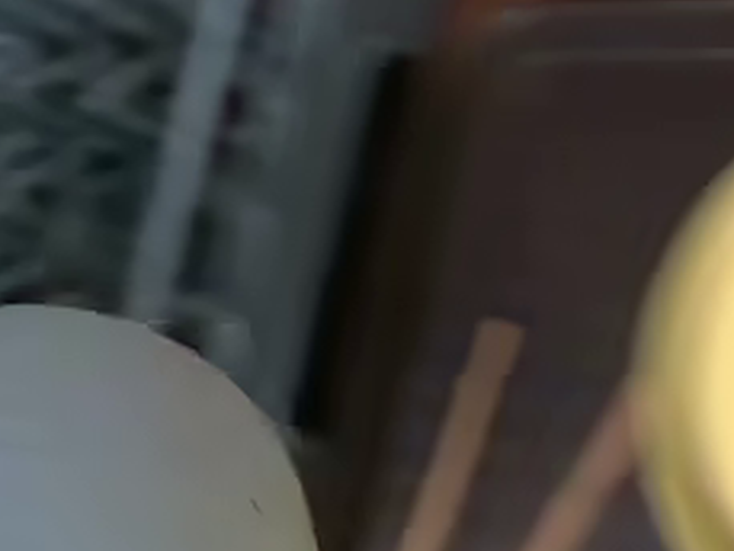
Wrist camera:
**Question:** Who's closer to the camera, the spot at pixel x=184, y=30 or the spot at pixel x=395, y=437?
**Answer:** spot at pixel x=395, y=437

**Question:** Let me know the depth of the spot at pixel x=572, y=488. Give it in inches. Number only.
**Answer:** 13.1

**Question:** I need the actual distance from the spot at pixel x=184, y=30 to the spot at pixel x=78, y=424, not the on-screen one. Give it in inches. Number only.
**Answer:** 15.5

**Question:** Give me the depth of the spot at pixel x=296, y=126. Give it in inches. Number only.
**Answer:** 14.4

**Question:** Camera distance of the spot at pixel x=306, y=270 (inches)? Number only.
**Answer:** 14.8

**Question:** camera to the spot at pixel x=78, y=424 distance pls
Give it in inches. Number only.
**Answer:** 3.5

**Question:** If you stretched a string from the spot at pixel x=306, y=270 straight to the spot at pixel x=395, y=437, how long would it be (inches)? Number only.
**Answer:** 2.7

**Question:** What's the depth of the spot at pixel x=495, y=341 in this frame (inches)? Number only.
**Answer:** 14.2

